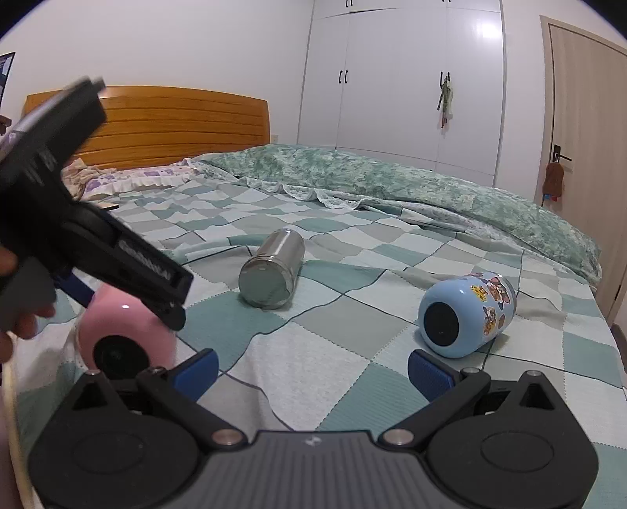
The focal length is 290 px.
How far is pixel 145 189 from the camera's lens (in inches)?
40.75

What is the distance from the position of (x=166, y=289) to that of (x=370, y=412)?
0.526 ft

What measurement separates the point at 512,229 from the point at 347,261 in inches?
21.17

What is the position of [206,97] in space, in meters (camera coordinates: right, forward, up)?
(-0.693, 1.507, 1.198)

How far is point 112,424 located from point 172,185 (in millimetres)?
1311

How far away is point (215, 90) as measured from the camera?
5.298 ft

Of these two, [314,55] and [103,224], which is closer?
[103,224]

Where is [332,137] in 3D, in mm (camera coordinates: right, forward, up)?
(149, 2182, 1197)

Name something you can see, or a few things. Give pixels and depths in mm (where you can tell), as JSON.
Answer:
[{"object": "room door", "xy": [584, 157]}, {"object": "blue cup", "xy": [466, 317], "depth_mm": 241}, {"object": "wooden headboard", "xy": [176, 125], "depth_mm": 1433}, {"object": "rumpled green quilt", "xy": [392, 180], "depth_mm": 899}, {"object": "pink cup", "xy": [125, 333], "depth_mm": 168}]

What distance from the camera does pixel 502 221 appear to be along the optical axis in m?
0.68

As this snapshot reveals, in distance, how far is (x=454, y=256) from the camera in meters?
0.57

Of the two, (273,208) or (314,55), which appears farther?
(314,55)

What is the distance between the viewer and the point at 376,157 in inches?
79.17

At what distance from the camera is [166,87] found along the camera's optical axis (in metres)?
1.27

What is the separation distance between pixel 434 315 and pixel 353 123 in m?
2.19

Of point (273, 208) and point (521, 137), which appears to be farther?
point (521, 137)

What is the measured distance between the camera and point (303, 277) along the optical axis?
0.40 metres

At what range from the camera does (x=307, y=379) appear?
0.22m
